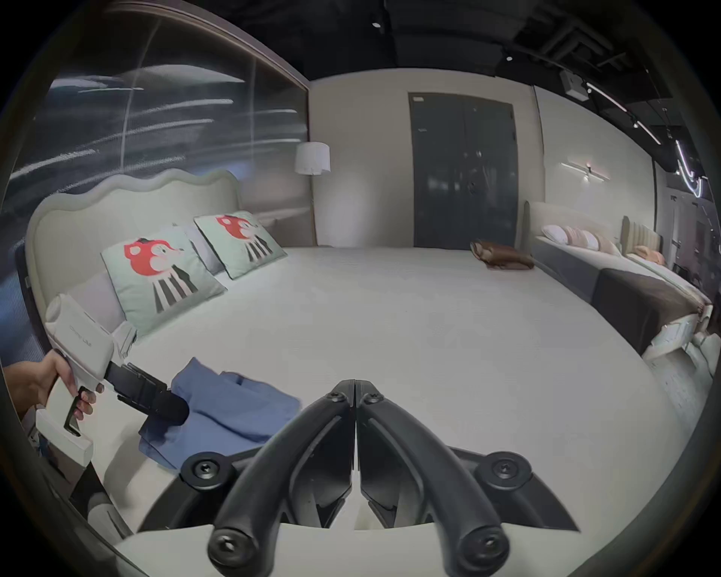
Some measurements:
### Is the point at (284, 408) or is the point at (370, 172) the farther one from the camera?
point at (370, 172)

### Is the point at (378, 387) in front of the point at (239, 230), as seen from the camera?
yes

### Looking at this photo, is the point at (507, 211) farther from the camera than the point at (276, 406)?
yes

### Give me the depth of the point at (235, 367). [cm] Digits only.
36.8

### need distance the point at (378, 387) to the point at (276, 406)
[cm] Digits only.
16.6

### Distance of the point at (239, 230) relative to the point at (235, 367), in cm? Digits only.
85.5

